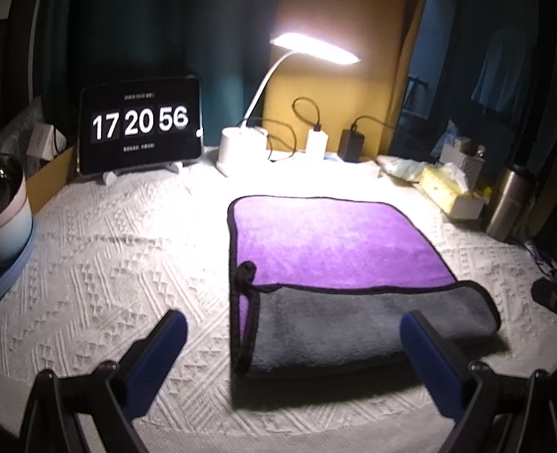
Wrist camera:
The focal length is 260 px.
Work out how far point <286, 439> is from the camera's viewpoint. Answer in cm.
About 14.1 centimeters from the camera.
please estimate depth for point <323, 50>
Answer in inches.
Roughly 12.3 inches.
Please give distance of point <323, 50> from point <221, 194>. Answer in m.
Somewhere around 0.276 meters.
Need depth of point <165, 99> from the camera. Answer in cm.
Roughly 43.3 centimeters.
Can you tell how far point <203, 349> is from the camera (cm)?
19.6 centimeters, roughly.
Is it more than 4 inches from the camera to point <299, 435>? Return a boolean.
True
